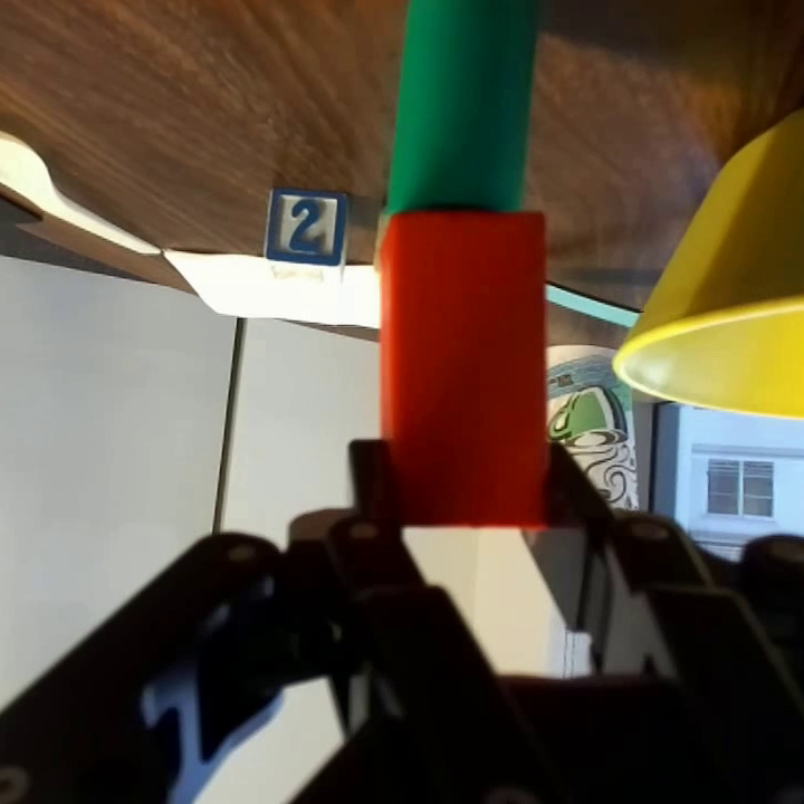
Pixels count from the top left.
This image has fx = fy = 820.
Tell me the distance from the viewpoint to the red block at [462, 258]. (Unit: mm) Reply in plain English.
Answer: The red block at [462, 258] sits 156 millimetres from the camera.
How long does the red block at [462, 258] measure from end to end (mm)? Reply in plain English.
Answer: From one end to the other, the red block at [462, 258] is roughly 60 millimetres.
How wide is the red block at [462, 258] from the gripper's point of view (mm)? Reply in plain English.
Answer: A grasp on the red block at [462, 258] requires a jaw opening of about 30 millimetres.
